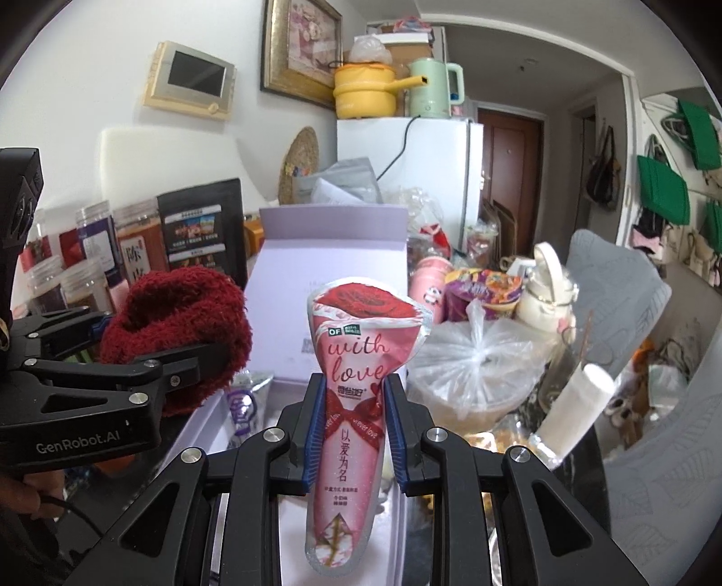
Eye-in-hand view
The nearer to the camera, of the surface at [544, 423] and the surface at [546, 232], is the surface at [544, 423].
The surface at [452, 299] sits 40.6 cm from the camera.
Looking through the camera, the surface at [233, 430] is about 29.0 cm away.
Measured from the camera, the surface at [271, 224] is 40.1 cm away.
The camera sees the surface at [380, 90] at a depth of 70.7 cm.
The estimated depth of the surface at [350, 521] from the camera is 9.1 cm.
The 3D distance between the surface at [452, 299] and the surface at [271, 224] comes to 30.0 cm.
